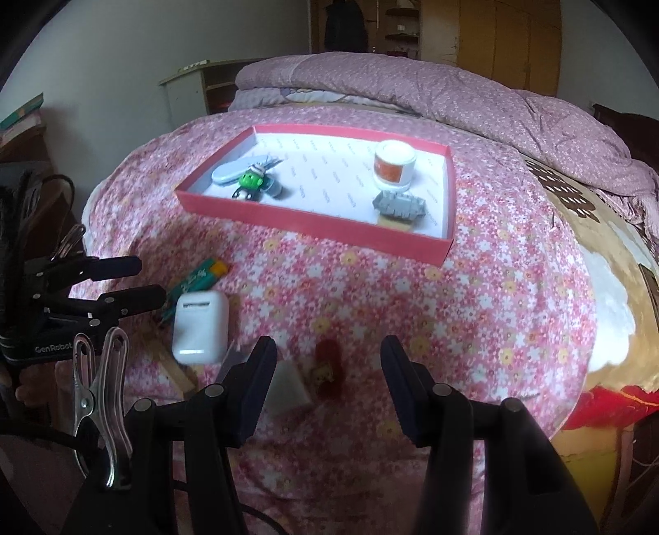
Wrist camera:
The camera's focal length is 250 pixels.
depth of the green-headed toy at pixel x=251, y=180 (millimetres): 240
the red-walled tray at pixel x=313, y=216 depth from viewpoint (millimetres): 197
distance between the wooden stick at pixel x=177, y=371 and the white earbud case at pixel x=201, y=327 (millimetres): 42
the grey clip at pixel x=398, y=204-the white block at pixel x=288, y=387 closer to camera: white block
the wooden stick at pixel x=177, y=371 range from camera (millimetres): 153
distance camera to the green lighter at pixel x=198, y=282 (millimetres): 188
the white earbud case at pixel x=201, y=327 z distance from camera (millimetres): 154
distance from camera to the orange-and-white jar at pixel x=393, y=167 (millimetres): 216
